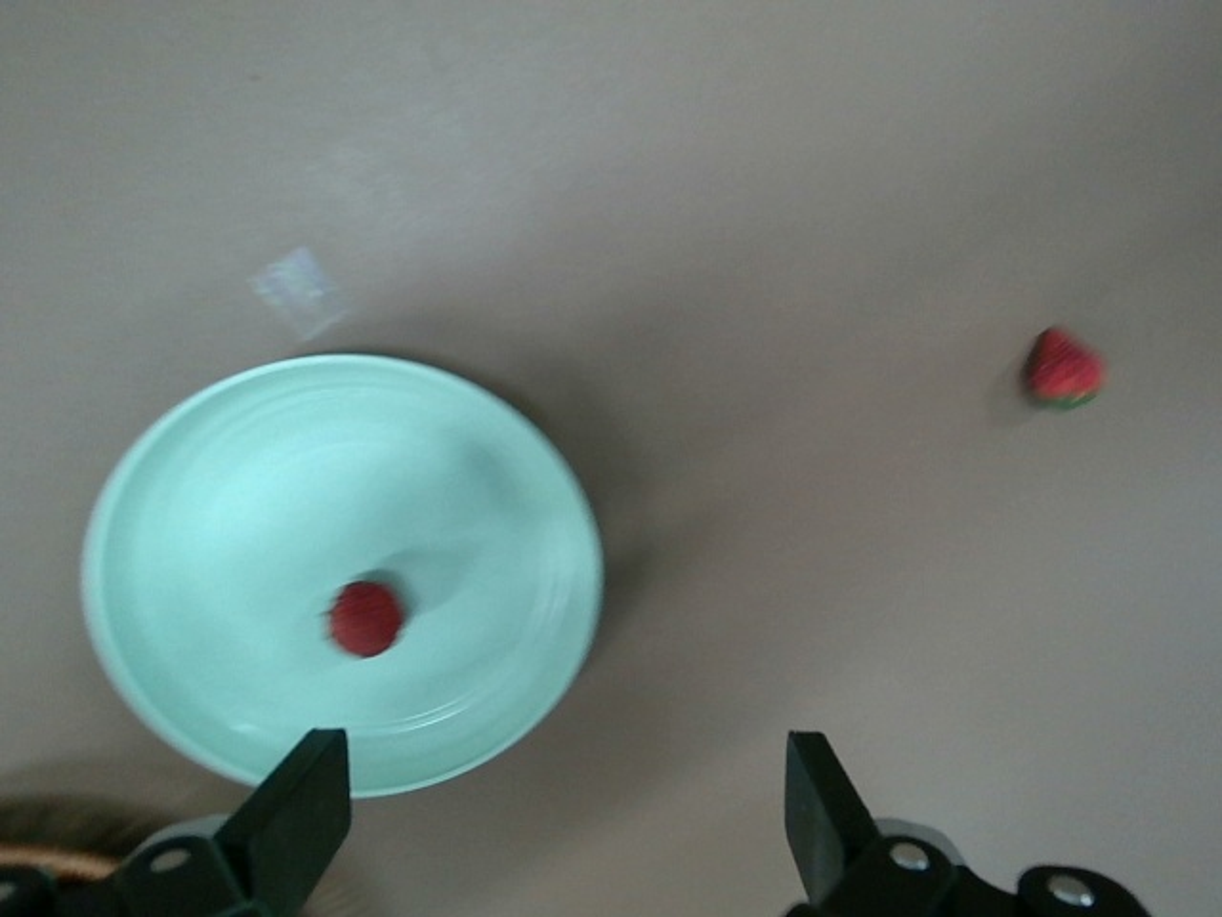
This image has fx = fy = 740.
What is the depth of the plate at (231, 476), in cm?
28.8
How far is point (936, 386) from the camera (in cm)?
35.7
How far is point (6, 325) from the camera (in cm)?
27.5
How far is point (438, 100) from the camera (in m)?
0.282
